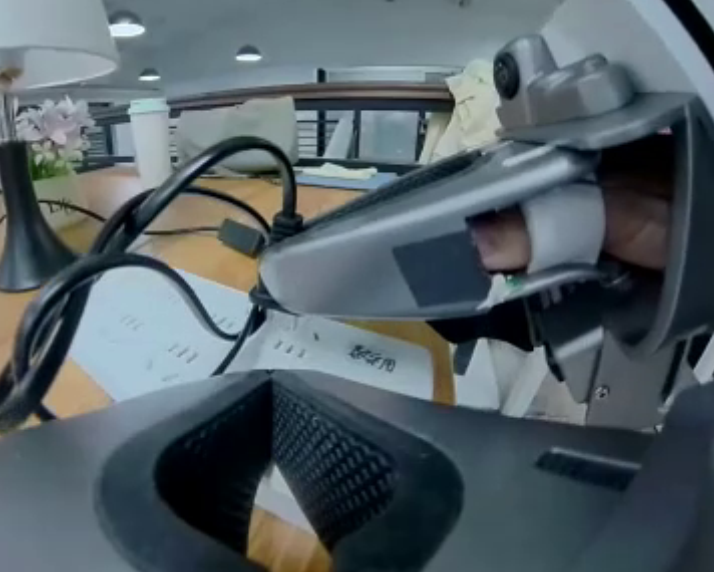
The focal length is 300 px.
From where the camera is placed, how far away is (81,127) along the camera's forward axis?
255 millimetres

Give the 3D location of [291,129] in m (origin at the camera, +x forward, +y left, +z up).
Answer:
(0.601, 0.134, 0.347)

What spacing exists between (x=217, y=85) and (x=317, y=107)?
240.74 inches

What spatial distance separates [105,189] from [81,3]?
0.51 metres

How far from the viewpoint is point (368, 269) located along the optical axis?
85 mm

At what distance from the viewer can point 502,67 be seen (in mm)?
95

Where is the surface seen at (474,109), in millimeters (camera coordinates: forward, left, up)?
(630, -291, 389)

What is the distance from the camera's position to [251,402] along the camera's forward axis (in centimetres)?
9.5

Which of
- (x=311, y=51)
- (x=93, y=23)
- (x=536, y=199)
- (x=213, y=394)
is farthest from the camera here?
(x=311, y=51)

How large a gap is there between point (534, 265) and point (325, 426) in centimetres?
6.8

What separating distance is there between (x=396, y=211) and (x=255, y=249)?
22.5 cm

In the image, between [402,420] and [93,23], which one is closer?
[402,420]

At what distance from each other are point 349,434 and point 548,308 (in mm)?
91

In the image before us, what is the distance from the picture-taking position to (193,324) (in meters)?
0.15

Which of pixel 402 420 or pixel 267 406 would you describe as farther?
pixel 267 406

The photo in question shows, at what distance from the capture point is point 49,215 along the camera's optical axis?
0.26 m

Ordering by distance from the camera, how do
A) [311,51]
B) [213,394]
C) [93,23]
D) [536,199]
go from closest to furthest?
[536,199], [213,394], [93,23], [311,51]

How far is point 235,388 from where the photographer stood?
0.10 meters

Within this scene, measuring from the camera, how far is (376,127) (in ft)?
17.35

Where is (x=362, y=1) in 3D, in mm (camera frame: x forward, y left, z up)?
(3605, -370, 4465)

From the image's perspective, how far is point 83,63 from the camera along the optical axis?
15.5 cm

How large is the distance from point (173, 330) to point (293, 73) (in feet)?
20.91

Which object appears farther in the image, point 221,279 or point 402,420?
point 221,279
